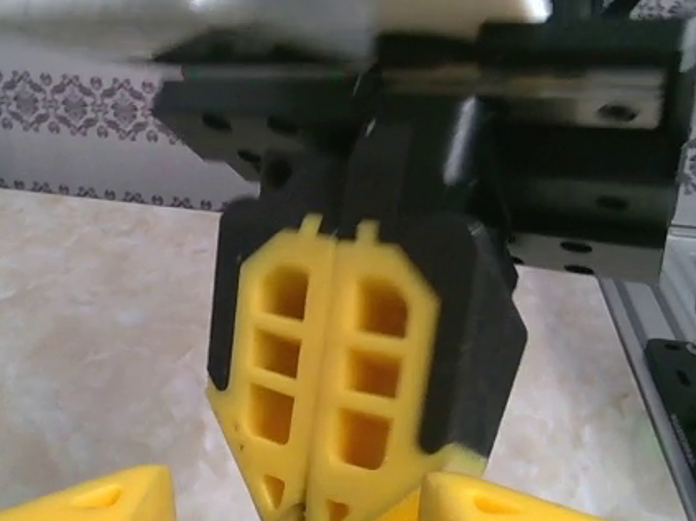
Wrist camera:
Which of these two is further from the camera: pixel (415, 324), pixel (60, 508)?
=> Pixel (415, 324).
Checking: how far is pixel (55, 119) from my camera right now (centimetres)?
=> 71.4 centimeters.
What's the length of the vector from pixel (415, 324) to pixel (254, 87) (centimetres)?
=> 5.7 centimeters.
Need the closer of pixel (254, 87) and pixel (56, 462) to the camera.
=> Pixel (254, 87).
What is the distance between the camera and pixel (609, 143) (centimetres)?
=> 12.1 centimeters.
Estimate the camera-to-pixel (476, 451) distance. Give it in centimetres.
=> 12.0 centimeters.
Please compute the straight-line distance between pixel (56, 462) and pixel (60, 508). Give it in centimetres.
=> 33.9 centimeters.
